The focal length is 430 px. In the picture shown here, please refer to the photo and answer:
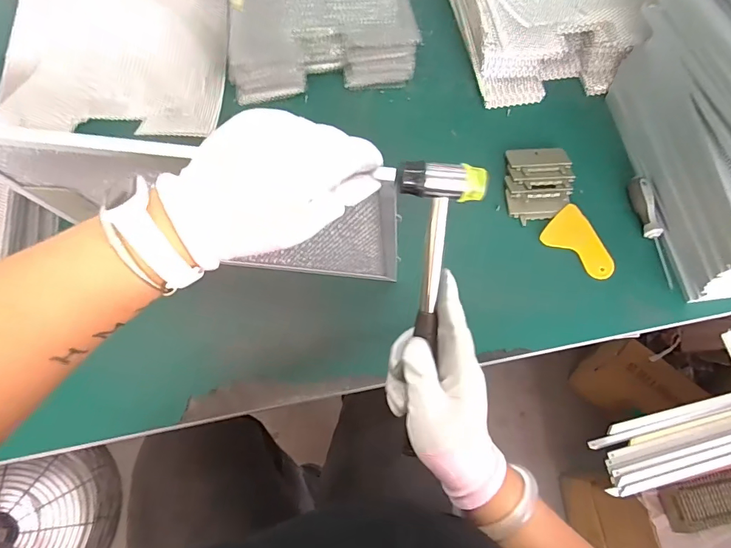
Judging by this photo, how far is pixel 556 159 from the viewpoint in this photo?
22.57 inches

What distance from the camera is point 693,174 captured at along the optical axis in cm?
46.7

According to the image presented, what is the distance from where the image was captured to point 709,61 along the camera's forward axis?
405 millimetres

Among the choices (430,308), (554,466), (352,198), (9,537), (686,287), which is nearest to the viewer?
(352,198)

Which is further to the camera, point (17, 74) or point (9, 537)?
point (9, 537)

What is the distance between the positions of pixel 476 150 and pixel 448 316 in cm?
35.7

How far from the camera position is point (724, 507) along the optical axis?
730mm

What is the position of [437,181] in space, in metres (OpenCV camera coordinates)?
(0.051, -0.064, 0.294)

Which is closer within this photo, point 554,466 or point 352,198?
point 352,198

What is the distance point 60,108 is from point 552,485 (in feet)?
4.073

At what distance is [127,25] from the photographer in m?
0.674

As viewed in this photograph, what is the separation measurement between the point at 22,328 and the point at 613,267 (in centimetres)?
57.2

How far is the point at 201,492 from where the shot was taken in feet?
2.060

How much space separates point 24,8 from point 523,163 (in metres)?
0.784

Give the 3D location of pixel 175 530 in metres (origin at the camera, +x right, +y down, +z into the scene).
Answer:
(-0.248, 0.340, 0.600)

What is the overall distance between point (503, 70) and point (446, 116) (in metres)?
0.107

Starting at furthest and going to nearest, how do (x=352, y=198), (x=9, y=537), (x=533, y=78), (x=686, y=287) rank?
(x=9, y=537) > (x=533, y=78) > (x=686, y=287) > (x=352, y=198)

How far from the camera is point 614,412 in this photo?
1.011 metres

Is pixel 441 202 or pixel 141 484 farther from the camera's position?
pixel 141 484

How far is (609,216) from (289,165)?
456 mm

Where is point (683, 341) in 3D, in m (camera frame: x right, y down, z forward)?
(0.780, 0.164, 0.978)

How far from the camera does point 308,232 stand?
0.298 metres

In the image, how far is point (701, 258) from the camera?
0.469 metres
